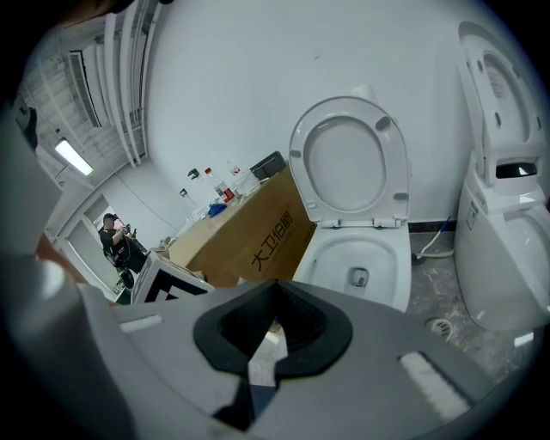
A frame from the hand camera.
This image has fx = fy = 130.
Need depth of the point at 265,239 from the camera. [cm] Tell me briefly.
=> Measured from the camera, the point at 265,239 is 57.8cm away.
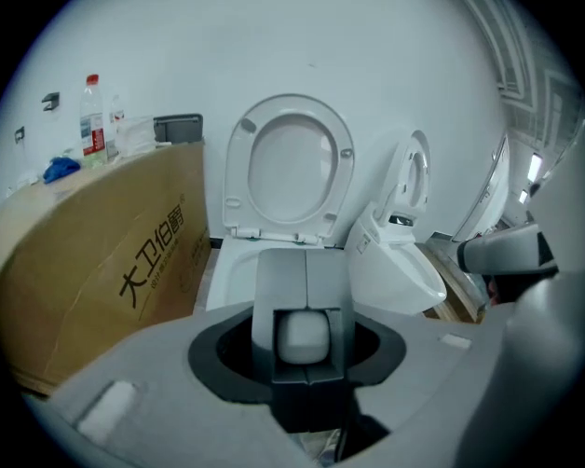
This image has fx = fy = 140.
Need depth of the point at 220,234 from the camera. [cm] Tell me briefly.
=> Measured from the camera, the point at 220,234 is 78.2cm away.
